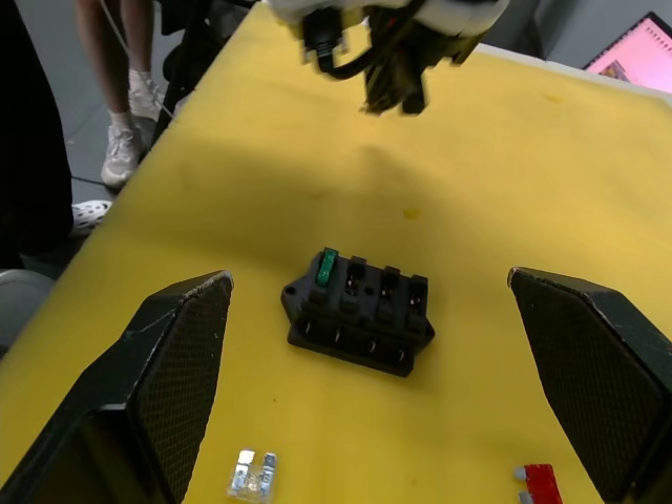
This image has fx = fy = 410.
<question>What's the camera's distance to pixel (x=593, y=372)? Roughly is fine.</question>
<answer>About 0.07 meters from the camera.</answer>
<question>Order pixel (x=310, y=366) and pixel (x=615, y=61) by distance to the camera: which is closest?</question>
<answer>That would be pixel (x=310, y=366).</answer>
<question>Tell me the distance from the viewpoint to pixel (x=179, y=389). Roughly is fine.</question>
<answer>0.07 meters or so.</answer>
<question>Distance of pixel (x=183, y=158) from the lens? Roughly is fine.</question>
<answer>Approximately 0.28 meters.</answer>
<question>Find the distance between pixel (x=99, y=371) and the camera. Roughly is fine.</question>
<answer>About 0.06 meters from the camera.</answer>
